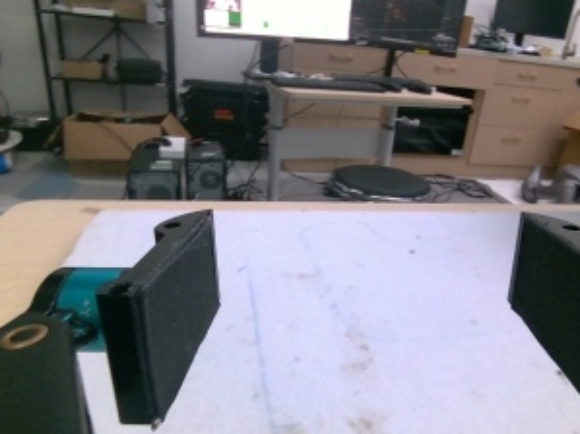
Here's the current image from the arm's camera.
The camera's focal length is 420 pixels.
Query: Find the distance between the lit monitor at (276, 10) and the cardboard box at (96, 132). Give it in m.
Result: ~1.24 m
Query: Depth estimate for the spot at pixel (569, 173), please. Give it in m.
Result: ~2.42 m
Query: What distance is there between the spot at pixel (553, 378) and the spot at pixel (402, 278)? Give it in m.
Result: ~0.12 m
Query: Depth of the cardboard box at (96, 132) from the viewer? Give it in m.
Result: ~2.30 m
